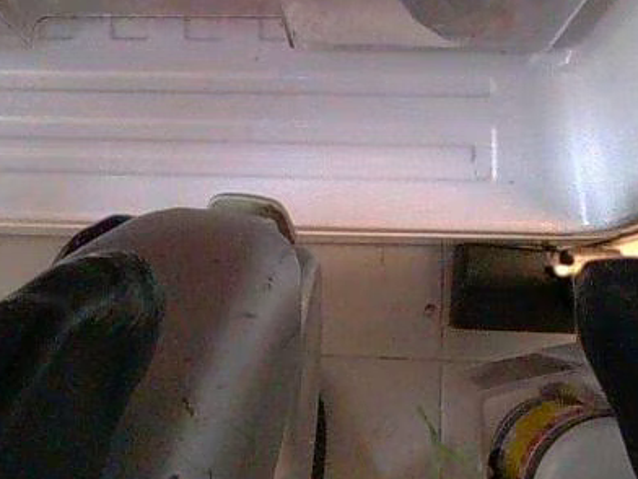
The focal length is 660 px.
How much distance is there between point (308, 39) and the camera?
1.341 ft

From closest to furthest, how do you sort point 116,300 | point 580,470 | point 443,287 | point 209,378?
point 116,300
point 209,378
point 580,470
point 443,287

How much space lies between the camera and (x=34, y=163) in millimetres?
443

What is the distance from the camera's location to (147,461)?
10.0 cm

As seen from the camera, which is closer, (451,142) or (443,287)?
(451,142)

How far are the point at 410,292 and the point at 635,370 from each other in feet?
1.453

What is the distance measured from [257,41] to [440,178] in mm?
145

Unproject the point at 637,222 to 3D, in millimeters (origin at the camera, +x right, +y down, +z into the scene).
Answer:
(179, -10, 367)

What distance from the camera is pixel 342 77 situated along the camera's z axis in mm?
419

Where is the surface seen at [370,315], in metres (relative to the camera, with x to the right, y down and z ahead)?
(0.041, 0.060, 0.534)

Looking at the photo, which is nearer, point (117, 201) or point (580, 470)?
point (580, 470)

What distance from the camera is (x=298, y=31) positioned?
0.409 meters

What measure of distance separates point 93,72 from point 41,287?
1.207 feet

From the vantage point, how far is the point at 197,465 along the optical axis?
10.6 cm

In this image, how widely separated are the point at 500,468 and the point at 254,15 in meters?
0.294

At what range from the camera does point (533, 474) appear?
0.296m

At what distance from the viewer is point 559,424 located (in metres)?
0.301

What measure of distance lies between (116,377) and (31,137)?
0.399 meters

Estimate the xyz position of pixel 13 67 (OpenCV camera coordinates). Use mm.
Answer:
(-194, -109, 417)

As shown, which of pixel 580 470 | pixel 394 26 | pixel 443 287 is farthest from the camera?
pixel 443 287

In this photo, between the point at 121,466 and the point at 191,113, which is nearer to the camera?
the point at 121,466

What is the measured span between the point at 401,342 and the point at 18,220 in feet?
0.980

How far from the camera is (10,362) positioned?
6.7 centimetres
